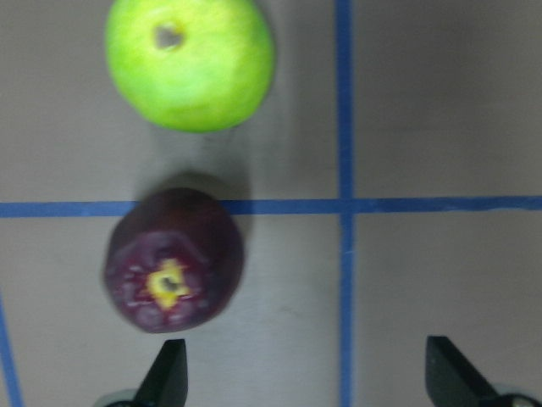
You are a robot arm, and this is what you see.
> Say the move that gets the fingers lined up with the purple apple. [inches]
You'd go 2.3 inches to the left and 0.9 inches up.
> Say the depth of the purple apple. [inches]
Estimated at 7.2 inches.
